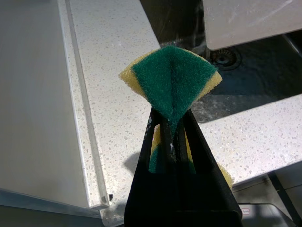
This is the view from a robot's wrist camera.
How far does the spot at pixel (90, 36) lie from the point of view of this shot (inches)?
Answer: 17.4 inches
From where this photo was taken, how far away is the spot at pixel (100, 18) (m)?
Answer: 0.469 metres
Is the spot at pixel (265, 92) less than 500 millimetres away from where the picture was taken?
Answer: No
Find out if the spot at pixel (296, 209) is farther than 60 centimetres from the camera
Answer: Yes
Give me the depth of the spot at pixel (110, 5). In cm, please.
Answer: 49.0 centimetres
